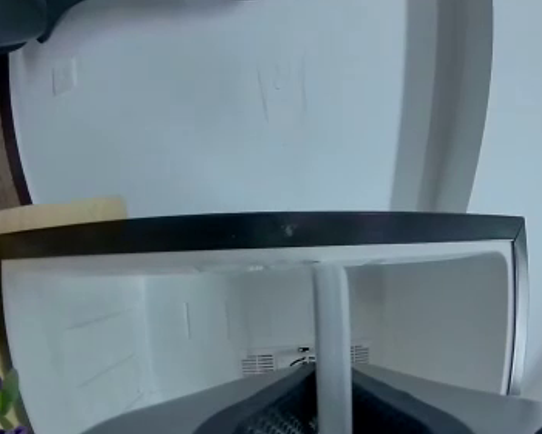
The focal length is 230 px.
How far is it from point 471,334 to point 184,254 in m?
0.226

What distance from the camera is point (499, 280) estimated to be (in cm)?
12.3

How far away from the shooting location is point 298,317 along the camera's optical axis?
310 mm

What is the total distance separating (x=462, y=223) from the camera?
126 millimetres

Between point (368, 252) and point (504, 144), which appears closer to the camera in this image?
point (368, 252)

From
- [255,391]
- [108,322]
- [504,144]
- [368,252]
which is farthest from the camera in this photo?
[504,144]

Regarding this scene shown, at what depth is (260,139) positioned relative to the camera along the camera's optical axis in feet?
1.843

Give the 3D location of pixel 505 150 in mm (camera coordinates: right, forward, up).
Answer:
(584, 413, 200)

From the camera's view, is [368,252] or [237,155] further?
[237,155]

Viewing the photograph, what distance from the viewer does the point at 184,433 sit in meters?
0.050

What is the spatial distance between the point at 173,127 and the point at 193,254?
1.703 ft

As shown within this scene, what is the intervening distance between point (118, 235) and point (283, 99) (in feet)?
1.643

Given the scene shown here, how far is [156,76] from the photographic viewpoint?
51.4cm

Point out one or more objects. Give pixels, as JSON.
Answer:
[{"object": "shelf", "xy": [332, 385]}]

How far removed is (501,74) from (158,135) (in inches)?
32.65

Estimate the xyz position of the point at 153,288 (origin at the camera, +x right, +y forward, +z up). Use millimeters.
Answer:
(-174, 322, -98)

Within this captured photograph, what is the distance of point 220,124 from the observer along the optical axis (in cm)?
54.9

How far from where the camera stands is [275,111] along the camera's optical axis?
0.540 m
